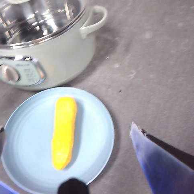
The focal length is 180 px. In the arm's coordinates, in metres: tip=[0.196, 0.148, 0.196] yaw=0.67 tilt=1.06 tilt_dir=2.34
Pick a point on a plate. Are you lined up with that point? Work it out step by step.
Plate: at (100, 121)
Going straight down, the gripper lands at: (88, 190)
Error right in the image ≈ 0.028 m
Error up in the image ≈ 0.111 m
Image right, in the arm's axes = (cos(yaw), sin(yaw)) = (cos(0.67), sin(0.67)) = (0.784, 0.621)
Image up, in the arm's axes = (-sin(yaw), cos(yaw)) = (-0.621, 0.784)
Move = error right × image right + error up × image up = 0.028 × (0.784, 0.621) + 0.111 × (-0.621, 0.784) = (-0.047, 0.104) m
New position = tip + move = (0.196, 0.148) + (-0.047, 0.104) = (0.149, 0.252) m
Length of the move = √((-0.047)² + 0.104²) = 0.114 m
Lined up (within 0.02 m)? 0.114 ≥ 0.02, so no
